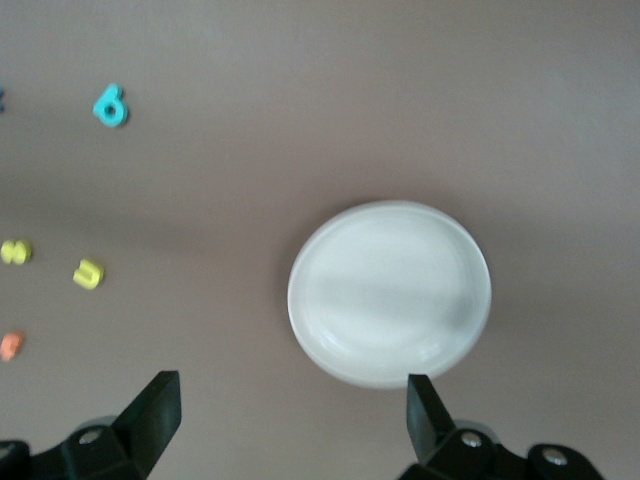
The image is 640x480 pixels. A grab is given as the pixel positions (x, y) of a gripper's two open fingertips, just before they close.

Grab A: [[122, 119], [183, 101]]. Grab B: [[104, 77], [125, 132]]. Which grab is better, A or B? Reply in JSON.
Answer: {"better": "B", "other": "finger_hits_object"}

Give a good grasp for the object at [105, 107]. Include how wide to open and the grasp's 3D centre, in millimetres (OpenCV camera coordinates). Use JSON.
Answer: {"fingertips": [[89, 107], [136, 102]], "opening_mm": 45, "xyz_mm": [-190, -124, 348]}

